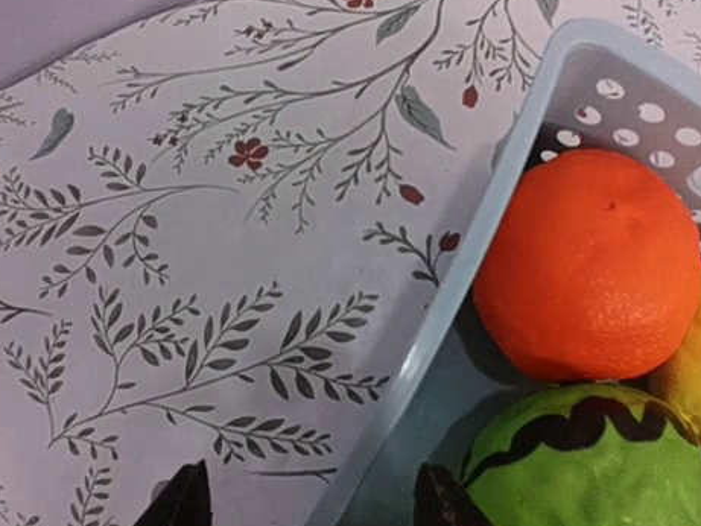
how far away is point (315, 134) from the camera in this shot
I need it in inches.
Roughly 8.0 inches.
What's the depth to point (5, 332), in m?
Roughly 0.183 meters.
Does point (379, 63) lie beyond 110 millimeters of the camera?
Yes.
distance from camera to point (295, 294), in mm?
Roughly 190 millimeters.
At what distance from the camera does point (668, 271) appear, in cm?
Roughly 12.7 centimeters.
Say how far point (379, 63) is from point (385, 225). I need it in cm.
Roughly 7.2 centimeters.
